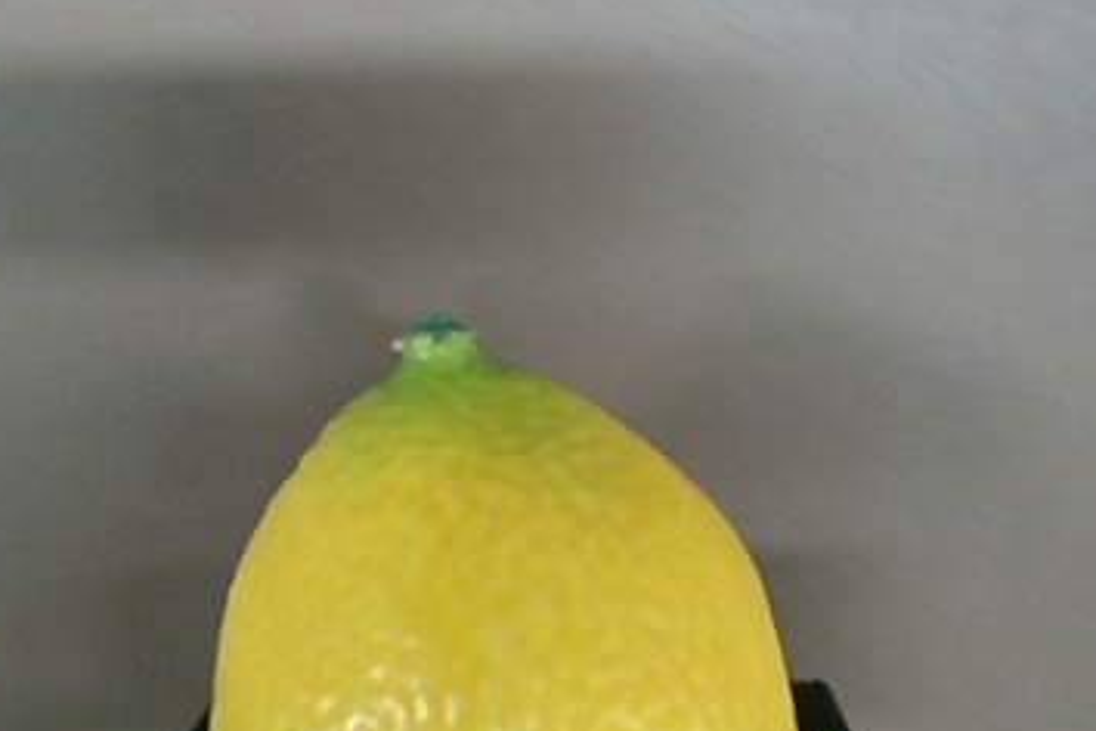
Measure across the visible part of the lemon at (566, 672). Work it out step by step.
Actual size ≈ 6.1 cm
Edges: (215, 672), (784, 672)
Size in pixels = 784 − 215 = 569 px
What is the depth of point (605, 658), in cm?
11.9
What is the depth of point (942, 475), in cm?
18.5
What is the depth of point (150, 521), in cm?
18.4
